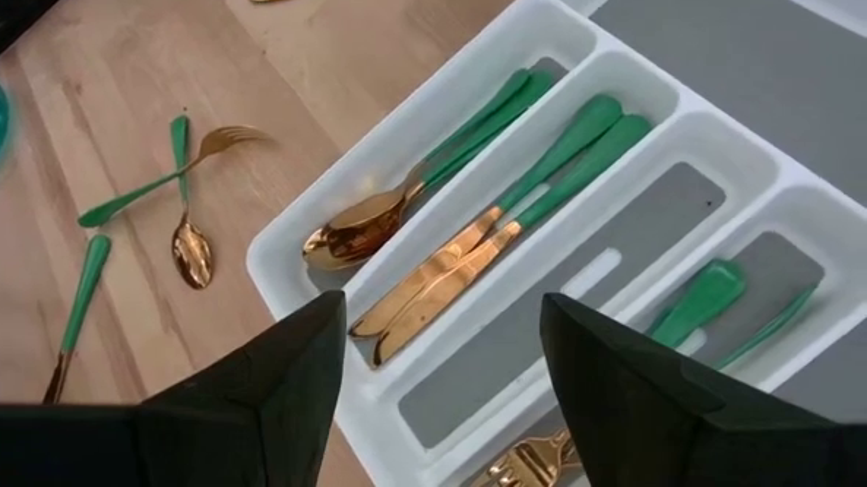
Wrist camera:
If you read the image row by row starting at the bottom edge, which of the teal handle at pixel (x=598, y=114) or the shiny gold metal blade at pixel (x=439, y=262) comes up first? the shiny gold metal blade
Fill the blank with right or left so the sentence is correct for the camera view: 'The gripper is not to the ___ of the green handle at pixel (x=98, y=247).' left
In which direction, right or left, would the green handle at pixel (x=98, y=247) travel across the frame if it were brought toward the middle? right
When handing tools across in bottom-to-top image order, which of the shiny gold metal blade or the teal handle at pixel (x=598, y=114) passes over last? the teal handle
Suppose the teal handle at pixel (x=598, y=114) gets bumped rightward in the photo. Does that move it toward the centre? no
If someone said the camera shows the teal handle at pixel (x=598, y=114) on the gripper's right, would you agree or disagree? agree
